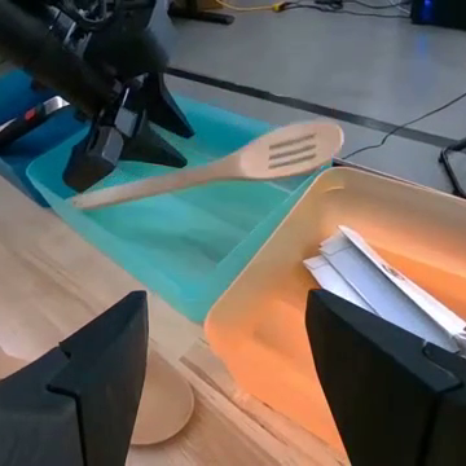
Input: In the camera's image, would moving the wooden spoon @ (167, 396) straight to the left head it toward the wooden spatula @ (294, 149)?
Output: no
Input: Pick the item nearer the photo's right edge: the wooden spoon @ (167, 396) or the wooden spatula @ (294, 149)?
Output: the wooden spatula
